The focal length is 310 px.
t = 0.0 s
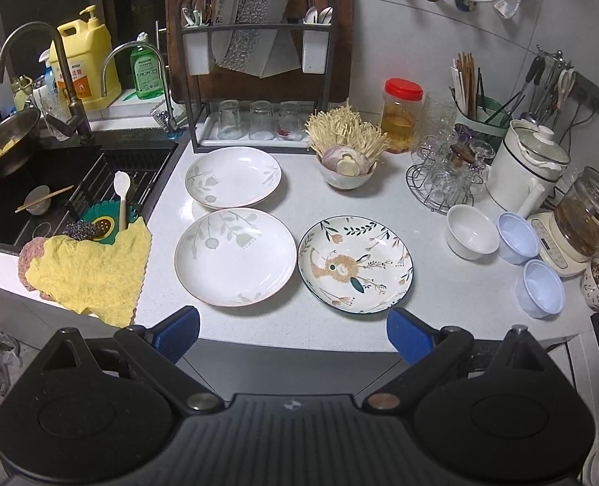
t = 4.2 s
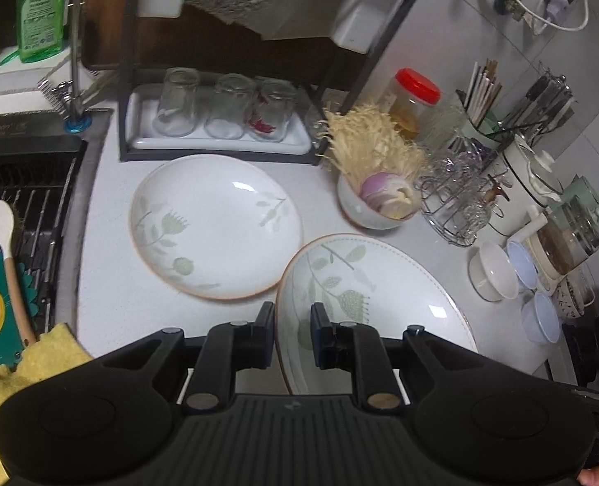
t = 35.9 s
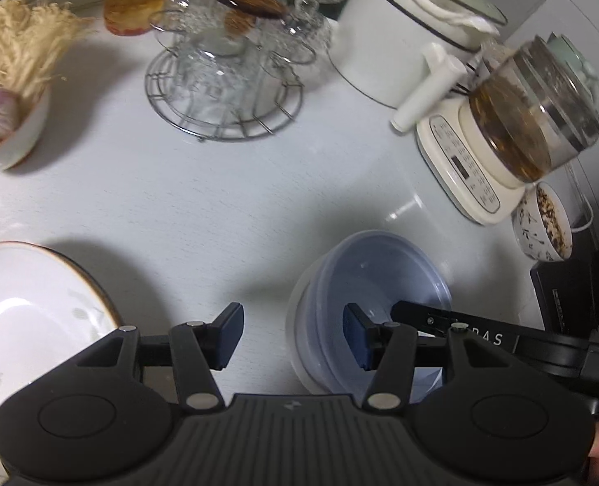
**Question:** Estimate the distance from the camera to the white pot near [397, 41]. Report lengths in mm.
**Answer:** 268 mm

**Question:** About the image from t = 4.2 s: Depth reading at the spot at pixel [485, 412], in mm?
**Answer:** 50 mm

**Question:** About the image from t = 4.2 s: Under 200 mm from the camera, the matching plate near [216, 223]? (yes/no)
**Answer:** no

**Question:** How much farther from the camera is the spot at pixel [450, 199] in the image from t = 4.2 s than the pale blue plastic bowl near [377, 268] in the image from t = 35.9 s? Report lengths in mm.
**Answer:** 287 mm

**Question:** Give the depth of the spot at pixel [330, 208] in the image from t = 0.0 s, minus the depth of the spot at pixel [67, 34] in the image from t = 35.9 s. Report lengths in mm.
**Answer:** 428 mm

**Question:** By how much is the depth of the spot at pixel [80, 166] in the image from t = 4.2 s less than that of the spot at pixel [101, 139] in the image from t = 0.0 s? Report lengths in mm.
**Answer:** 388 mm

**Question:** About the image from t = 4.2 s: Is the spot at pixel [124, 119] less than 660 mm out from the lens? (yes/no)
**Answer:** yes

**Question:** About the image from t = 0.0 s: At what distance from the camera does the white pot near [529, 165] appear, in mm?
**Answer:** 517 mm

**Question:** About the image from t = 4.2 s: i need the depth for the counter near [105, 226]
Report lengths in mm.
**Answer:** 288 mm

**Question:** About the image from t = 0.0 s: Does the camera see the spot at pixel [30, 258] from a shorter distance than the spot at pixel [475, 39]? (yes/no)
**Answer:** yes

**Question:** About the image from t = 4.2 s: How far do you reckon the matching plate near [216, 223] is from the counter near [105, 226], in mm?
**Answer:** 129 mm

